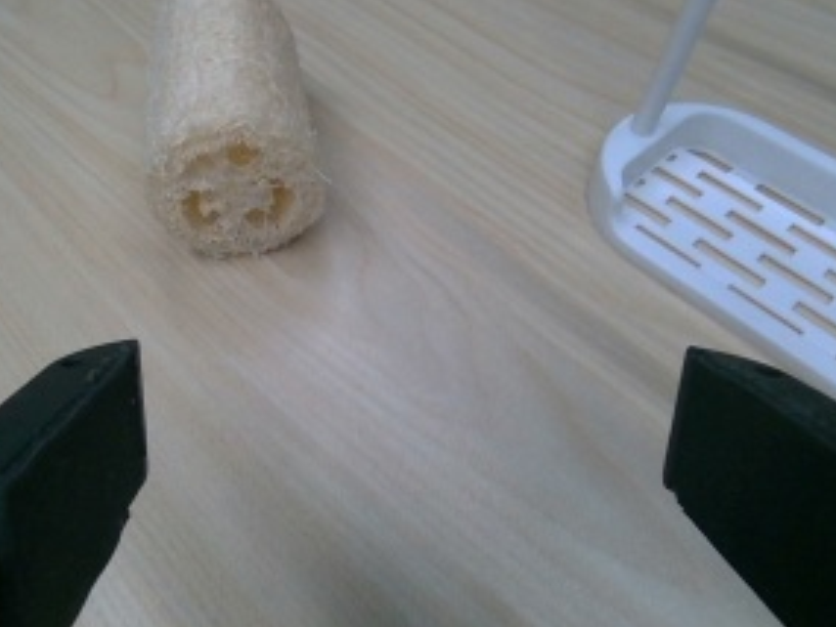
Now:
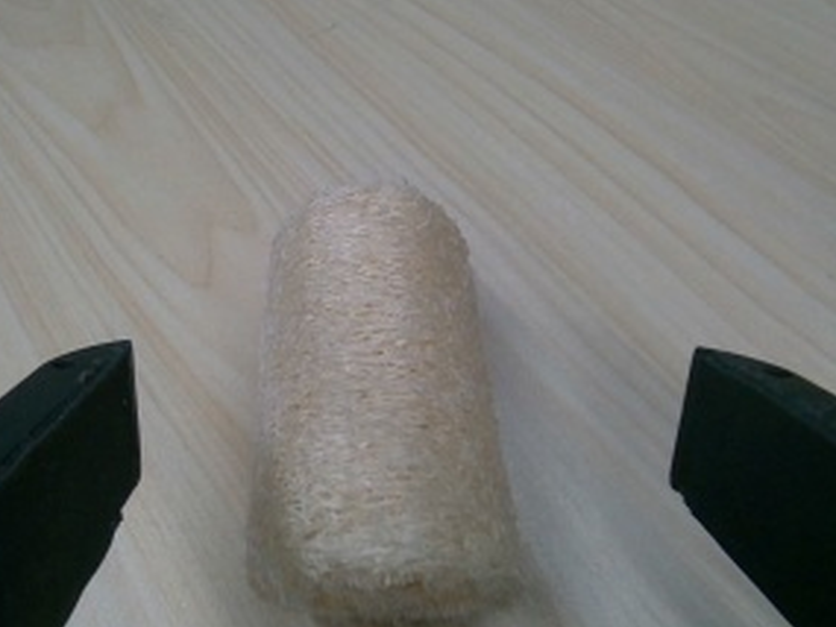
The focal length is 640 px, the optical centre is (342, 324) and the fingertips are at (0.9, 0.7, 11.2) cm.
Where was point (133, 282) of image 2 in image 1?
[55, 99]
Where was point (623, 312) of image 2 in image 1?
[415, 89]
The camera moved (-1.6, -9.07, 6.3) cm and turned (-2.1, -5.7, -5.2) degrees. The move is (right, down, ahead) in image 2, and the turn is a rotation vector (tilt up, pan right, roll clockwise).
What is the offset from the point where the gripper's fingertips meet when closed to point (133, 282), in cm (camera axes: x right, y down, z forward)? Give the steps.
Same point in image 1: (55, 99)
Lens distortion: small
With the camera's turn undone = (55, 99) rotated by (2.1, 5.7, 5.2) degrees = (147, 59)
Disparity in y = 59 − 282 = -223 px
Pixels from centre = 59 − 324 = -265 px
Depth = (focal length × move down − pixels from centre × move ahead) / disparity = (640 × (-9.07) − (-265) × 6.3) / (-223) = (-5804.8 − (-1669.5)) / (-223) = -4135.3 / (-223) = 18.5 cm
Right of the camera = (x − centre x) × depth / focal length = (133 − 342) × 18.5 / 640 = -6.0 cm
Down from the camera = (y − centre y) × depth / focal length = (282 − 324) × 18.5 / 640 = -1.2 cm
From the fingertips = (right, down, depth) − fingertips = (-6.0, -1.2, 18.5) − (0.9, 0.7, 11.2) = (-6.9, -1.9, 7.3) cm
Is that point where the fingertips would close? no
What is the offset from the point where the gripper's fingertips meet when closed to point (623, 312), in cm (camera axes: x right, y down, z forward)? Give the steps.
Same point in image 1: (415, 89)
Lens distortion: small
With the camera's turn undone = (415, 89) rotated by (2.1, 5.7, 5.2) degrees = (505, 68)
Disparity in y = 68 − 312 = -244 px
Pixels from centre = 68 − 324 = -256 px
Depth = (focal length × move down − pixels from centre × move ahead) / disparity = (640 × (-9.07) − (-256) × 6.3) / (-244) = (-5804.8 − (-1612.8)) / (-244) = -4192 / (-244) = 17.2 cm
Right of the camera = (x − centre x) × depth / focal length = (623 − 342) × 17.2 / 640 = 7.6 cm
Down from the camera = (y − centre y) × depth / focal length = (312 − 324) × 17.2 / 640 = -0.3 cm
From the fingertips = (right, down, depth) − fingertips = (7.6, -0.3, 17.2) − (0.9, 0.7, 11.2) = (6.7, -1.0, 6.0) cm
Is that point where the fingertips would close? no
